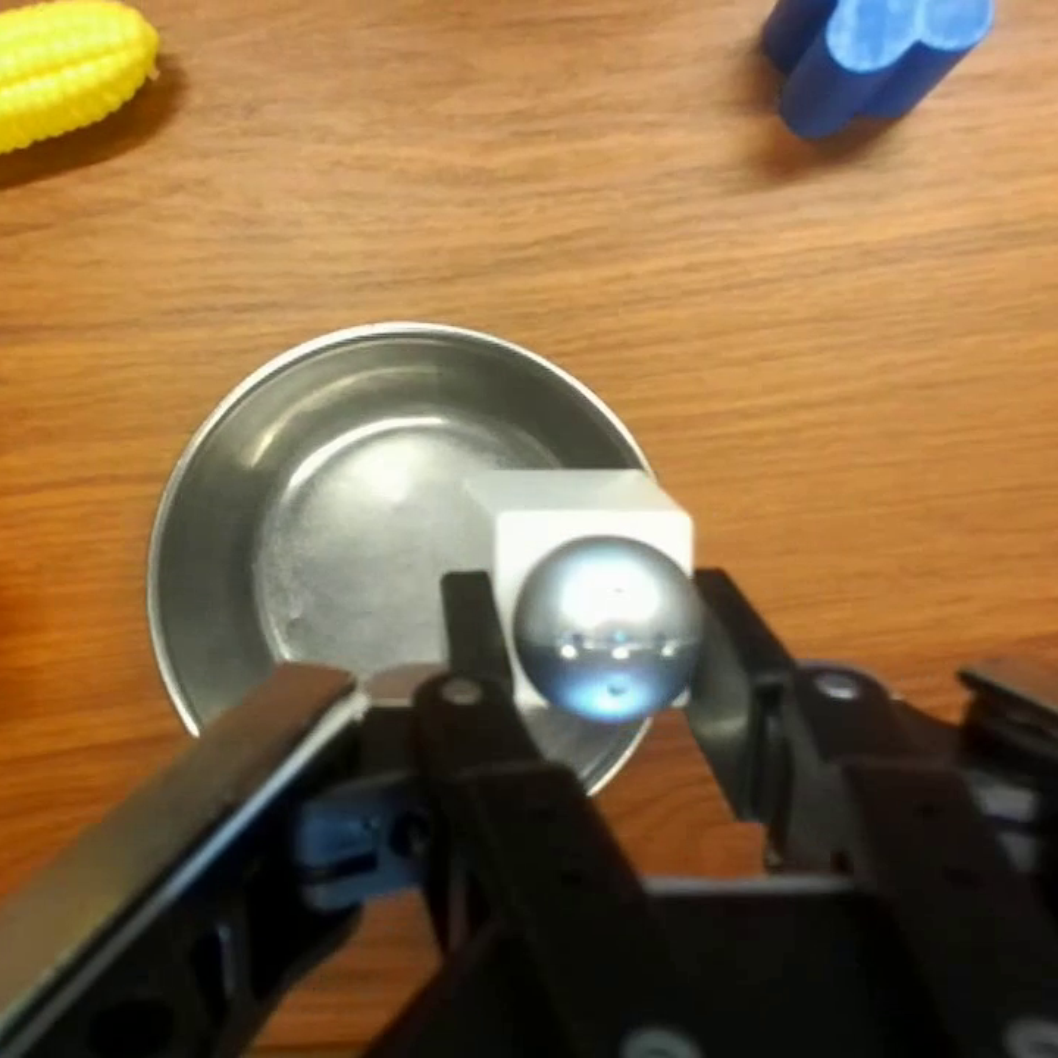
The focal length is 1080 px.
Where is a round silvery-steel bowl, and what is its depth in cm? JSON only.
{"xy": [312, 534], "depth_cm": 28.8}
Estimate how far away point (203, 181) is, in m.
0.295
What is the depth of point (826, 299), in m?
0.278
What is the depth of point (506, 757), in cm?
11.5
